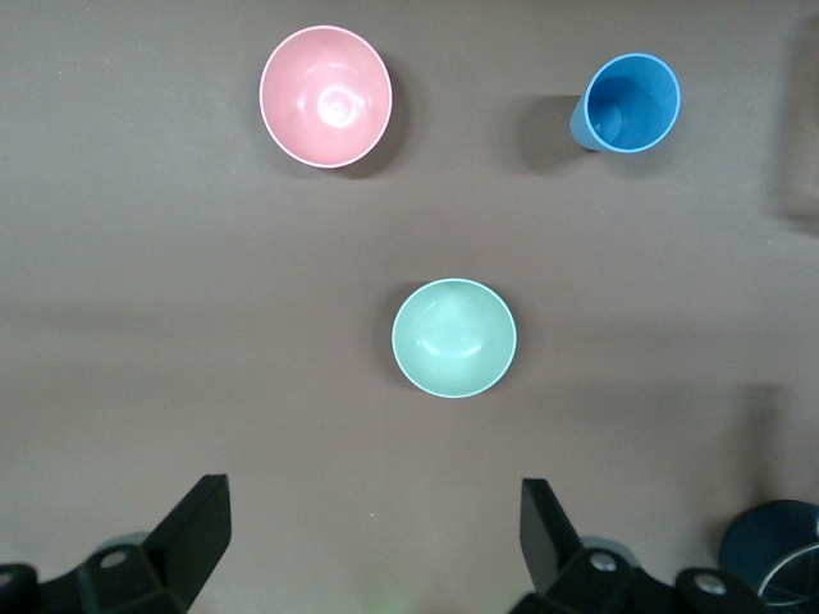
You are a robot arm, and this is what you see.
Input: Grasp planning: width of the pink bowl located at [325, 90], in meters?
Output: 0.132 m
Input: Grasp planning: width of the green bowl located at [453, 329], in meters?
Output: 0.141 m
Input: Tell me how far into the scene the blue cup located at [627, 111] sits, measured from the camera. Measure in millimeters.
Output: 516 mm
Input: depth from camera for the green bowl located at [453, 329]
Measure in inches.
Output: 23.1 in
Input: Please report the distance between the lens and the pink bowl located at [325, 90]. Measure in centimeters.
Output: 53.0 cm
